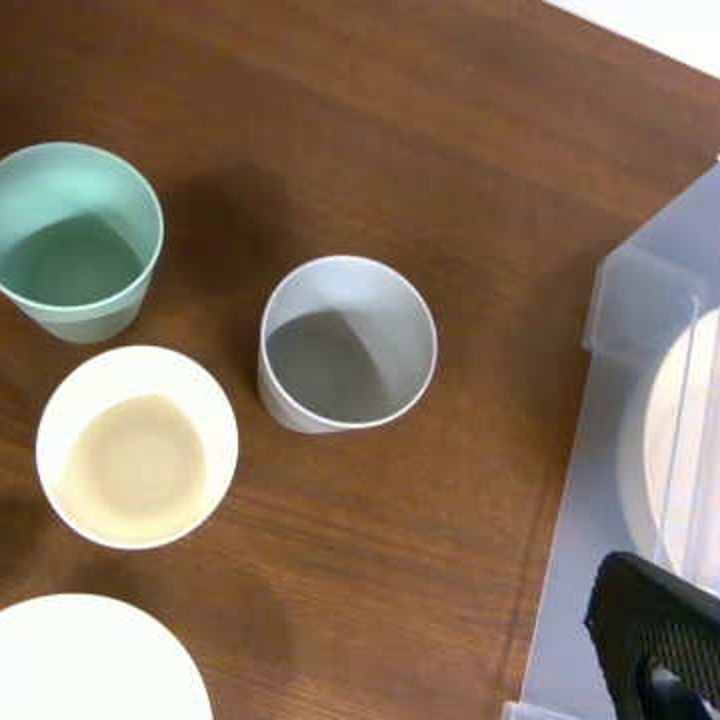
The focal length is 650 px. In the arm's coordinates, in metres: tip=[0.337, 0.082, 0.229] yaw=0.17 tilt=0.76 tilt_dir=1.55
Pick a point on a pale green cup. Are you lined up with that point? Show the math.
Pale green cup: at (67, 209)
Where the gripper would land if lowered straight down: (199, 564)
Error right in the image ≈ -0.073 m
Error up in the image ≈ 0.165 m
Image right, in the arm's axes = (cos(yaw), sin(yaw)) = (cos(0.17), sin(0.17)) = (0.986, 0.169)
Image up, in the arm's axes = (-sin(yaw), cos(yaw)) = (-0.169, 0.986)
Move = error right × image right + error up × image up = -0.073 × (0.986, 0.169) + 0.165 × (-0.169, 0.986) = (-0.100, 0.150) m
New position = tip + move = (0.337, 0.082) + (-0.100, 0.150) = (0.237, 0.232) m
Length of the move = √((-0.100)² + 0.150²) = 0.180 m
Lined up (within 0.02 m)? 0.180 ≥ 0.02, so no
